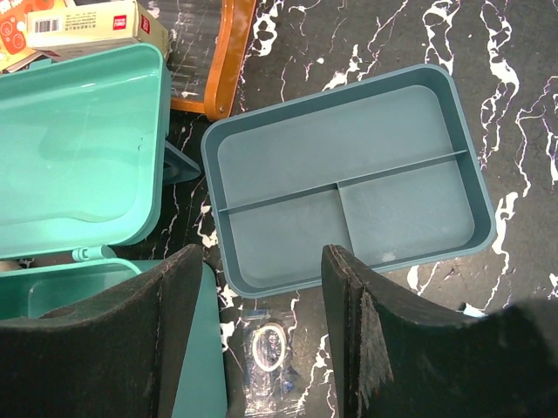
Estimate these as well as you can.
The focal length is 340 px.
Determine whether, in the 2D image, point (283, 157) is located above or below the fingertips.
above

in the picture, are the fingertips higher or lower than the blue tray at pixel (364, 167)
lower

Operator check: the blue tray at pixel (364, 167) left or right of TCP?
right

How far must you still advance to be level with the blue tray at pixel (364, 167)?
approximately 13.9 cm

